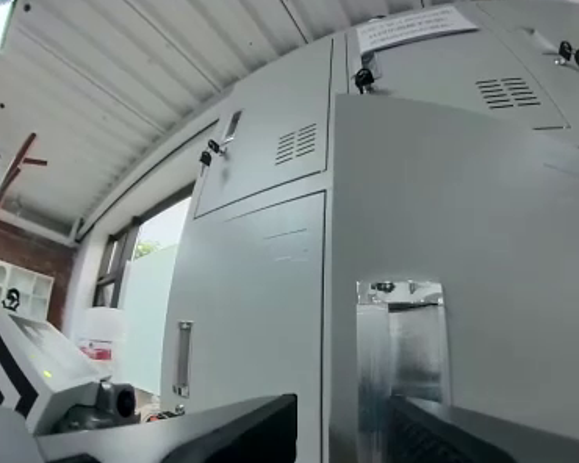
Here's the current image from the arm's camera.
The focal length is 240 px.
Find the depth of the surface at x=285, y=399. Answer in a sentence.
It's about 8.5 centimetres away.
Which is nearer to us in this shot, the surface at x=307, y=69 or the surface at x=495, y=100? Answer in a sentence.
I'd say the surface at x=495, y=100.
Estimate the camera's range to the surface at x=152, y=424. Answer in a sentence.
The camera is 5.1 centimetres from the surface at x=152, y=424.
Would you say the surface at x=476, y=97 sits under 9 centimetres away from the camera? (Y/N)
N.
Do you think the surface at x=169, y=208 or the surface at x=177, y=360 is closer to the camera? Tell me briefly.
The surface at x=177, y=360, by the look of it.
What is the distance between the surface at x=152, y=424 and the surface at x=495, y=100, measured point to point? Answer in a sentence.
The distance is about 38.2 centimetres.
